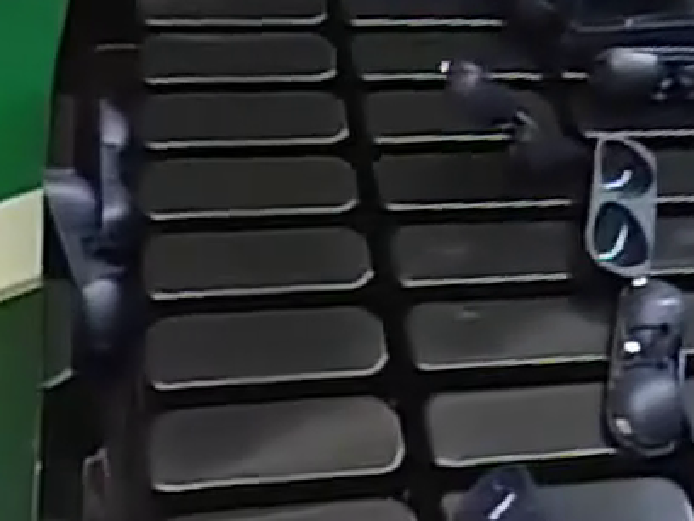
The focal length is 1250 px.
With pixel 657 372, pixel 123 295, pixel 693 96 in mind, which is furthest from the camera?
pixel 693 96

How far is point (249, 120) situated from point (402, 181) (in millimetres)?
57

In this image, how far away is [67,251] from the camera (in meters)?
0.371

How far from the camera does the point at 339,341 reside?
34.6 cm

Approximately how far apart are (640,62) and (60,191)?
193 mm

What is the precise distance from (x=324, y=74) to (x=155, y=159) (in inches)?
2.67

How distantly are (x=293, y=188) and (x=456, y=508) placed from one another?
0.124 m

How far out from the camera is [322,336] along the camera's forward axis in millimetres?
347

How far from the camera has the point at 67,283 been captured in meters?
0.362

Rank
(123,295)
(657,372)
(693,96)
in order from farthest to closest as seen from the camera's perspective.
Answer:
1. (693,96)
2. (123,295)
3. (657,372)

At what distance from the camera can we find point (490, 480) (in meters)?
0.311

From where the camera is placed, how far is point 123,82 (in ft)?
1.363

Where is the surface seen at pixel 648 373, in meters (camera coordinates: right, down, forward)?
(0.082, 0.031, 0.334)

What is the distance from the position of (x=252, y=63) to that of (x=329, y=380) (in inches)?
5.33

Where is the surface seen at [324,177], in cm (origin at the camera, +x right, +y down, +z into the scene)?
(-0.7, -2.6, 39.4)

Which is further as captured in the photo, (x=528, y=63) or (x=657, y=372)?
(x=528, y=63)

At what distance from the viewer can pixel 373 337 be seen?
347 mm

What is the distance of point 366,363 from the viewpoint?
1.121 feet

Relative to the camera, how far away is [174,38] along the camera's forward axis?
16.91 inches

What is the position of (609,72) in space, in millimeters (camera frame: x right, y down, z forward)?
(89, -64, 419)

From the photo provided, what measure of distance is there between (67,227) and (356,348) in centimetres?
9.5

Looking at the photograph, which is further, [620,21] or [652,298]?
[620,21]

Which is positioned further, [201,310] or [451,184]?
[451,184]
